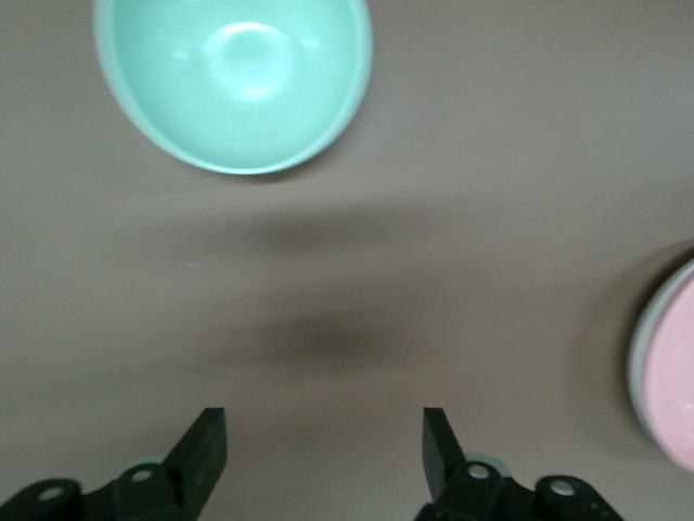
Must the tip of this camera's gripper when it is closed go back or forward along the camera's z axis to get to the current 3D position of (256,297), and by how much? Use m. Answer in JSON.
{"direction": "forward", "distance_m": 0.139}

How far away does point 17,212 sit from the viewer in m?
0.28

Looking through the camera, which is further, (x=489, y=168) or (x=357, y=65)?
(x=489, y=168)

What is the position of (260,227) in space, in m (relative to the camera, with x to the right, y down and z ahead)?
(-0.063, -0.026, 0.293)

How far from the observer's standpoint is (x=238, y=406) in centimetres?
31.9

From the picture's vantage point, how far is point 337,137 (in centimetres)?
28.6

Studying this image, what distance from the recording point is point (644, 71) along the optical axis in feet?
0.98

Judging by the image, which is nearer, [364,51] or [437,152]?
[364,51]

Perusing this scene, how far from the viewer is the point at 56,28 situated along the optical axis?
0.839 feet

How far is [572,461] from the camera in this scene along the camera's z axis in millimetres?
363

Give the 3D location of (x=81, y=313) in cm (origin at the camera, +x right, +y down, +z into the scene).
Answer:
(-18.9, 3.4, 29.3)

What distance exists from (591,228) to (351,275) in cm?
18.7

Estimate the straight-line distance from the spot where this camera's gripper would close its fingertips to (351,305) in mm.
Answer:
152

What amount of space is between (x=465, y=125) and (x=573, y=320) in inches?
6.97

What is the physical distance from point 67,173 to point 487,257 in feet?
0.97

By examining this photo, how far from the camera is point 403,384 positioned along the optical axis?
12.99 inches

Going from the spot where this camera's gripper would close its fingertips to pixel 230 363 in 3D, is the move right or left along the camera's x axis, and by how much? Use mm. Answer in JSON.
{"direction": "left", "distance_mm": 79}

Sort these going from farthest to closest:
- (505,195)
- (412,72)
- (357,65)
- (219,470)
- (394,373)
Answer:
(394,373) → (505,195) → (412,72) → (357,65) → (219,470)

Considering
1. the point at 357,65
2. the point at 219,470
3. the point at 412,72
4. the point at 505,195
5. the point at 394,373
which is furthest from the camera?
the point at 394,373

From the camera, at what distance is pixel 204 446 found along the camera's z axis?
0.434ft

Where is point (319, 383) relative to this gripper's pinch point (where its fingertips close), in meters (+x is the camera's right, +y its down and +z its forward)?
(-0.014, 0.029, 0.158)

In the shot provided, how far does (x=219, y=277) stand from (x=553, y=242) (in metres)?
0.25

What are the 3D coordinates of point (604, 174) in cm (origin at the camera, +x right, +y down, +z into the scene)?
(19.0, -6.8, 31.1)

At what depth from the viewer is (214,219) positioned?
28.9 cm

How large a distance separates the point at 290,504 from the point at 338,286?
188 mm

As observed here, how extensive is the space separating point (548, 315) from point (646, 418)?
0.12 m
